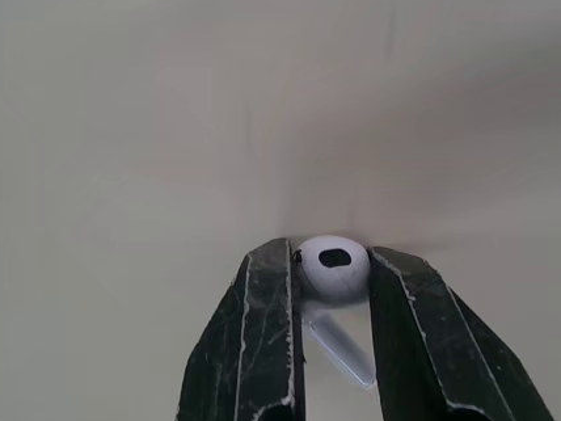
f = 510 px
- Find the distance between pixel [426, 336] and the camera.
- 6.7 cm
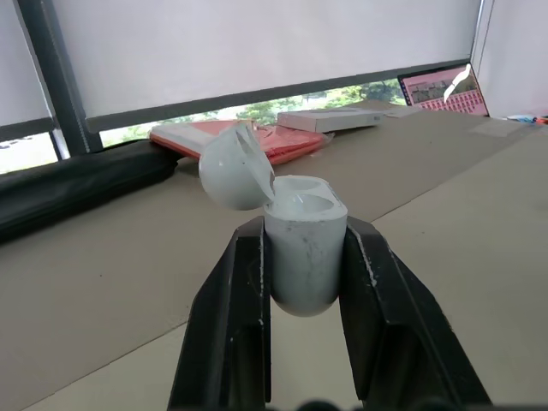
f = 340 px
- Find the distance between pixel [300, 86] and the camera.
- 82.8 cm
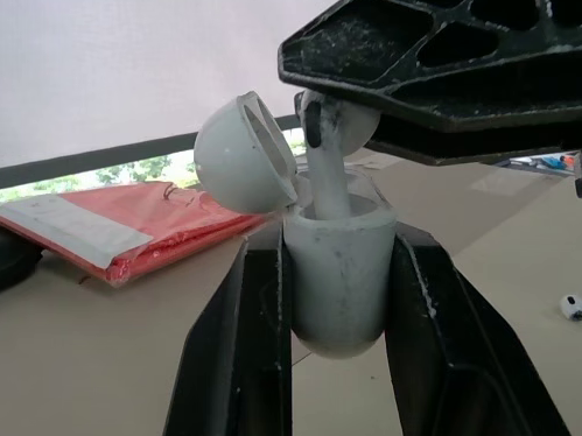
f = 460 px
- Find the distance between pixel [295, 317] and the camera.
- 8.2 cm
